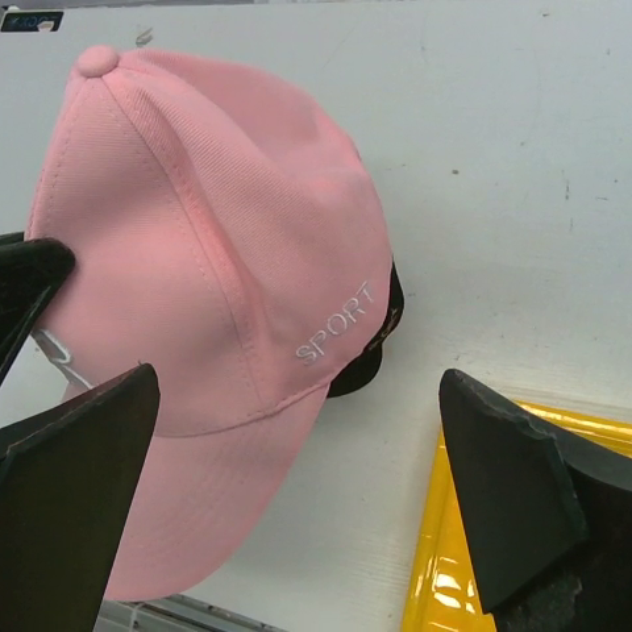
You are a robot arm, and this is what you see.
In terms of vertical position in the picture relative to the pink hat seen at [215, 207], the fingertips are further down.
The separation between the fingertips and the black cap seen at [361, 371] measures 33 centimetres.
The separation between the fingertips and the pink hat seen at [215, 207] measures 8 centimetres.
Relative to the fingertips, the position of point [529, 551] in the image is lower.
